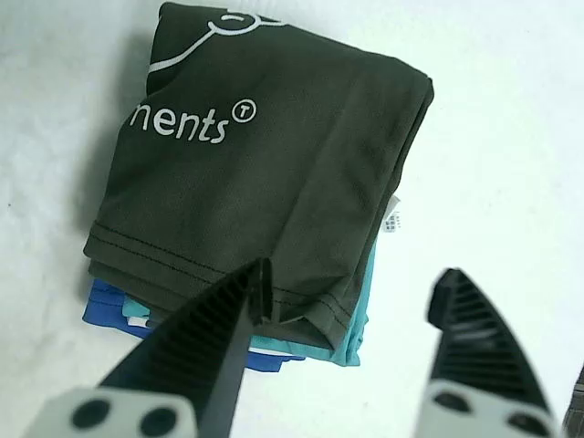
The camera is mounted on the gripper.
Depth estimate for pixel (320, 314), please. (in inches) 7.8 inches.
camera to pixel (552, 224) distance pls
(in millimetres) 361 millimetres.
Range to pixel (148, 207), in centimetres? 20.5 centimetres.
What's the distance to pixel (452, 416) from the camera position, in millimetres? 71 millimetres.
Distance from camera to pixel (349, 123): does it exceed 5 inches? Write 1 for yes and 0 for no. 1
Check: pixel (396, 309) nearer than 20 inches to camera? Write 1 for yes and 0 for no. 1
